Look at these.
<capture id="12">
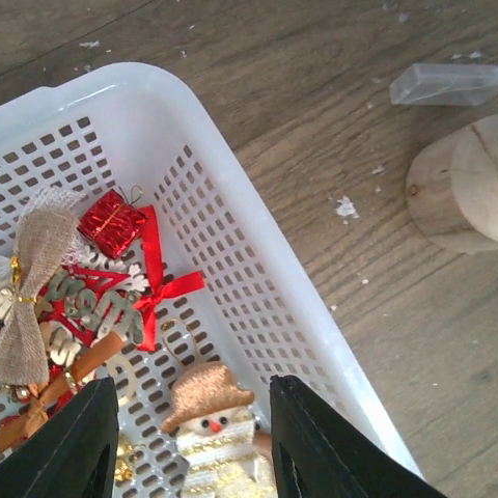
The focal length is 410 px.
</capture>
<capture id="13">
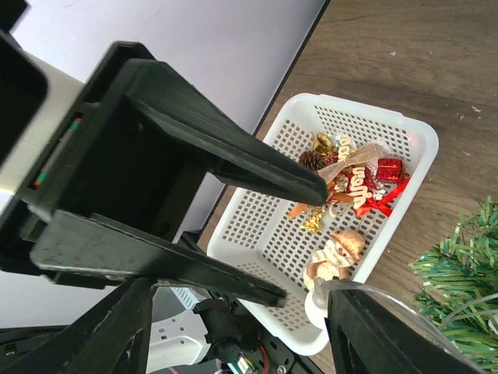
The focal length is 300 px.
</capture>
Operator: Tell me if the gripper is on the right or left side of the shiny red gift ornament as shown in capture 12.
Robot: Right.
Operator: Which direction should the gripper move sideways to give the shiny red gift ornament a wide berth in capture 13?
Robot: Left.
